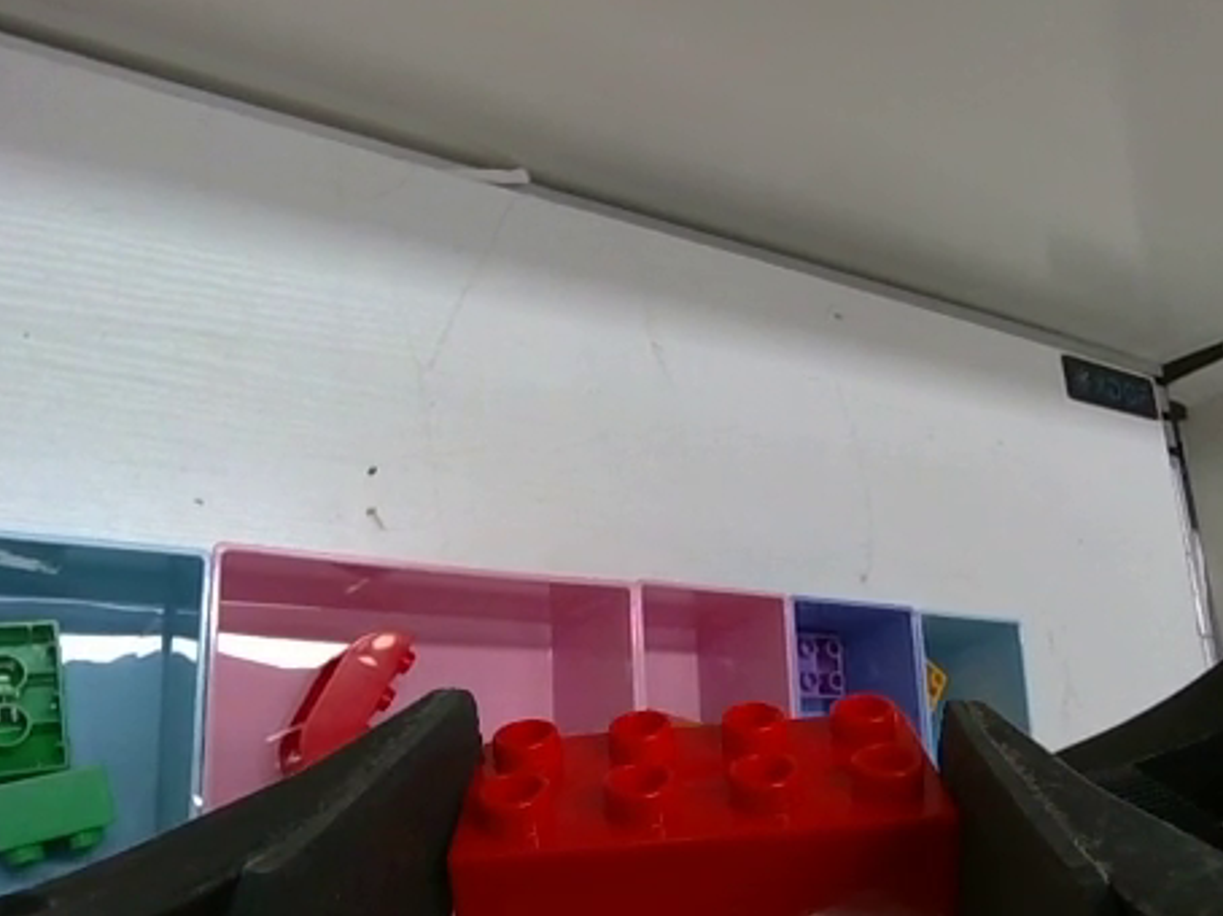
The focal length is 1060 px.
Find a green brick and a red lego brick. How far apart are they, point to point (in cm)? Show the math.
Green brick: pixel (60, 809), depth ≈ 31.7 cm
Red lego brick: pixel (642, 847), depth ≈ 12.8 cm
Difference across the image ≈ 19.7 cm
Depth difference = 31.7 - 12.8 = 18.9 cm
Distance = √(difference across the image² + depth difference²) = √(19.7² + 18.9²) = 27.3 cm
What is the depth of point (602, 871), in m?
0.129
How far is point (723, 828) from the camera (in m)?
0.130
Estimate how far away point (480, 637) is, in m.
0.440
